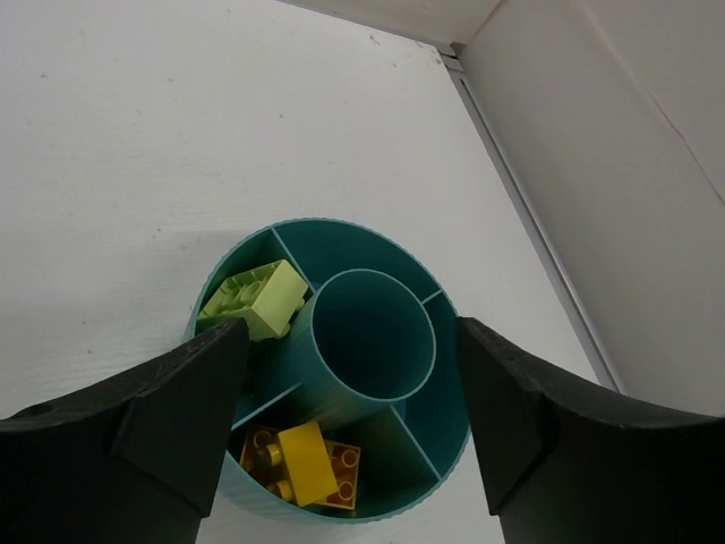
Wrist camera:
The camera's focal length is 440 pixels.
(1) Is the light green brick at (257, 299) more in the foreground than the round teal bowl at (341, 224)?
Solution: Yes
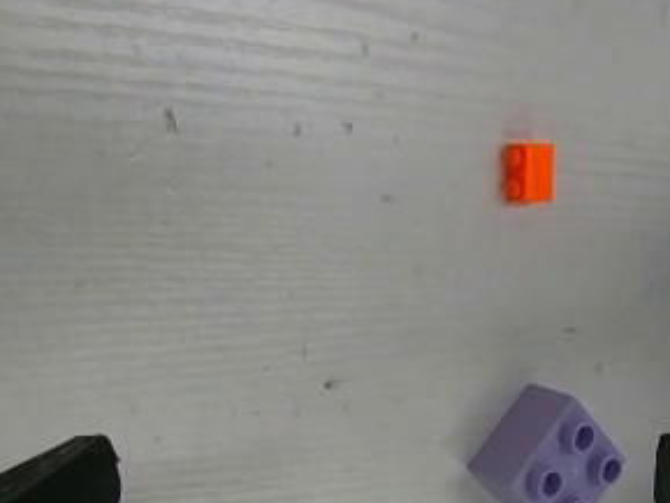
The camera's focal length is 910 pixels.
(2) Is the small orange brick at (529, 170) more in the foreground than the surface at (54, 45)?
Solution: No
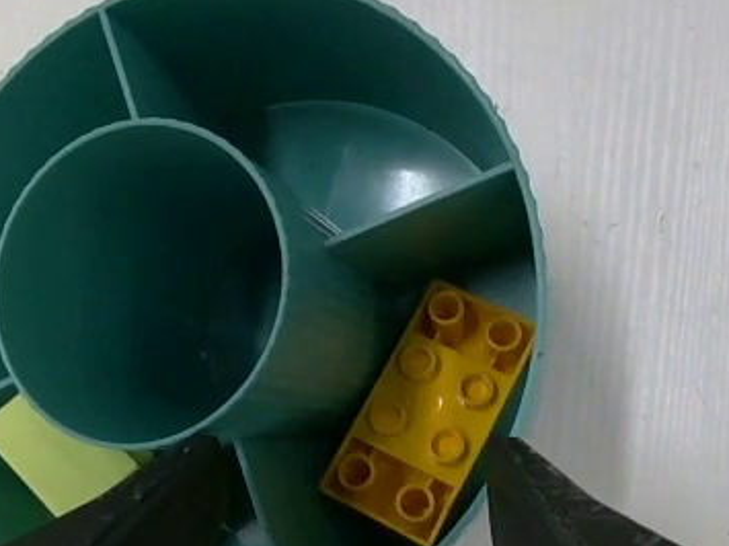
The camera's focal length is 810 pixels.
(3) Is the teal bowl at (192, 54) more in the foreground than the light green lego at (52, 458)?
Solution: No
